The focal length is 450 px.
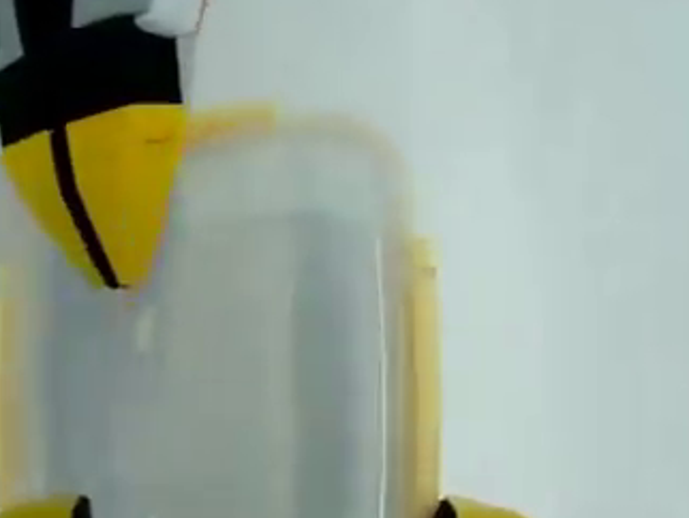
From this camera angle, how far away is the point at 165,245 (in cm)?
20.7

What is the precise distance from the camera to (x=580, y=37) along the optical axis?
24.6cm

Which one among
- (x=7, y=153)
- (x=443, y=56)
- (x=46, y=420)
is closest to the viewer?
(x=7, y=153)

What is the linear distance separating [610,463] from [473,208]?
0.476 feet

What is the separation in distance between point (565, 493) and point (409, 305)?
4.80 inches

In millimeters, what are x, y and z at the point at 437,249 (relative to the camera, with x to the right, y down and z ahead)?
(43, -5, 207)

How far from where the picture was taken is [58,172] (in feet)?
0.32

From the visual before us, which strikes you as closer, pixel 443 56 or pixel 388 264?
pixel 388 264

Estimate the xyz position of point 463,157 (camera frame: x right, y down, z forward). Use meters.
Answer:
(0.061, -0.052, 0.220)

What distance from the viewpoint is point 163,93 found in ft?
0.33

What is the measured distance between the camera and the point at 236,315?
0.651 feet

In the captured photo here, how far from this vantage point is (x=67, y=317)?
0.648ft

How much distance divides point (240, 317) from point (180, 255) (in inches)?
1.70

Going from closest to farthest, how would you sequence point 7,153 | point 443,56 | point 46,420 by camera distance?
point 7,153, point 46,420, point 443,56

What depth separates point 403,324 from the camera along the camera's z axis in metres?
0.20

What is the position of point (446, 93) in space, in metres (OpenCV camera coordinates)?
(0.058, -0.090, 0.230)

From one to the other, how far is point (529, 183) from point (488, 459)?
13.4 cm

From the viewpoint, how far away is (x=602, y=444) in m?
0.18

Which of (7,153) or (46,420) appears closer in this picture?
(7,153)

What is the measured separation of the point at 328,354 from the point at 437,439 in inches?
2.46

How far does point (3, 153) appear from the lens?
97 mm

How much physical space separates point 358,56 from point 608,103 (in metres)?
0.16
